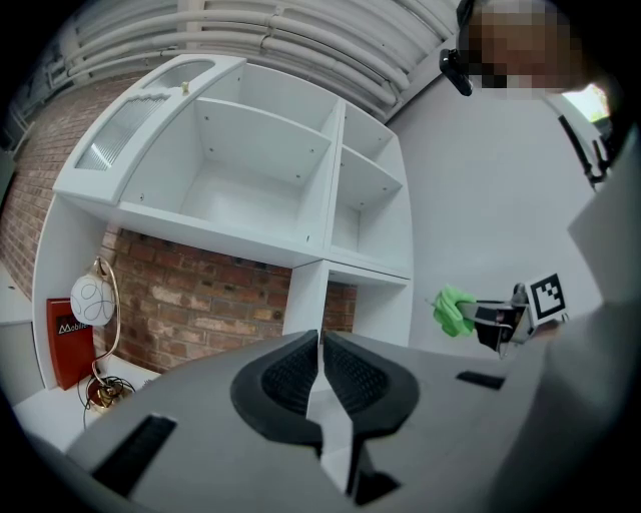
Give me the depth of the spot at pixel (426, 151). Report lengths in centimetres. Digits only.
73.5
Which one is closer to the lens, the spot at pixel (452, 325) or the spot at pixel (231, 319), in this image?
spot at pixel (452, 325)
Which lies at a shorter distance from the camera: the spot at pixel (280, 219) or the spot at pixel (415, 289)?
spot at pixel (280, 219)
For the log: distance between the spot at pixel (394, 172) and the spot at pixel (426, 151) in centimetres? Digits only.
54.5
